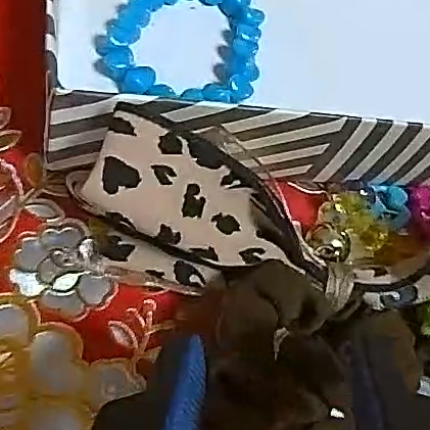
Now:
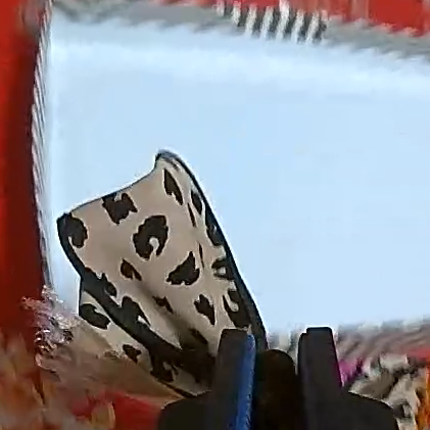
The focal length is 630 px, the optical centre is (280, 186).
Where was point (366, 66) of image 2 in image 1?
out of view
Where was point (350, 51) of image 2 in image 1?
out of view
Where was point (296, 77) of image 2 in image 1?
out of view
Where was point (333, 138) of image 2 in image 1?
out of view
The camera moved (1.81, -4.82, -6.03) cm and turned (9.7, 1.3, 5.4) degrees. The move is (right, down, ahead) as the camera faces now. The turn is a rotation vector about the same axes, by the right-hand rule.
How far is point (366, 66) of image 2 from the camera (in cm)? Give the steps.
Match in image 1: out of view, so can't triangulate
Depth by eye ≈ 44.3 cm
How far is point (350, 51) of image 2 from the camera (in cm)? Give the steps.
Match in image 1: out of view, so can't triangulate
Depth by eye ≈ 43.1 cm
